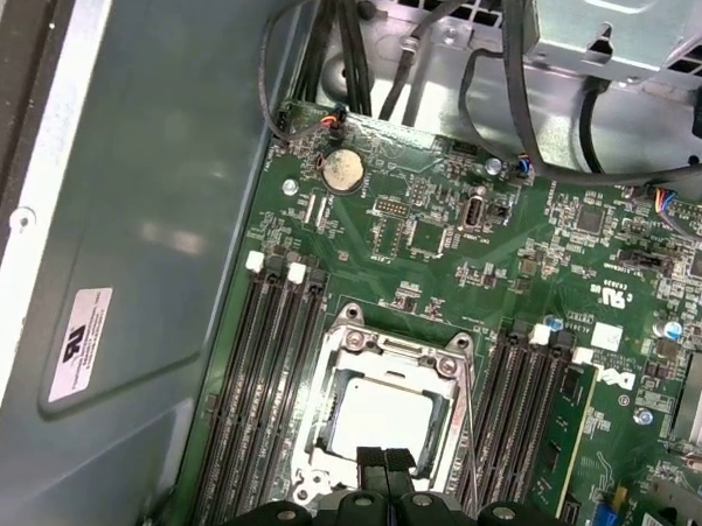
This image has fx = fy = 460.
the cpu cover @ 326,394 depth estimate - 9 in
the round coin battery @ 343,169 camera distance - 9 in
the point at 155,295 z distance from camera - 6 in
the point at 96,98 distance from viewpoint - 4 in
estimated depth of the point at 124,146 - 5 in
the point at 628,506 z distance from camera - 8 in
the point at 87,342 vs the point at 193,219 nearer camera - the point at 87,342
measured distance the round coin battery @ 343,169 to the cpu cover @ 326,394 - 4 in
